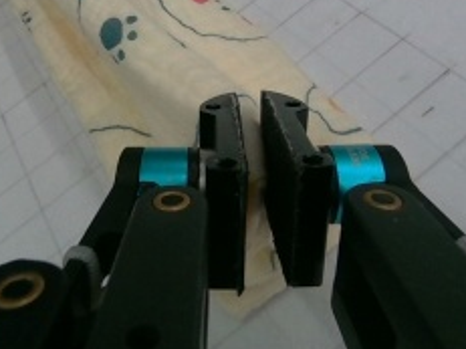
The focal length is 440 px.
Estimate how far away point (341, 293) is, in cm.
7.3
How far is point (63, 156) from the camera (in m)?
0.176
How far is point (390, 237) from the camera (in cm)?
6.0
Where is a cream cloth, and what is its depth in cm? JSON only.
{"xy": [148, 49], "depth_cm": 15.7}
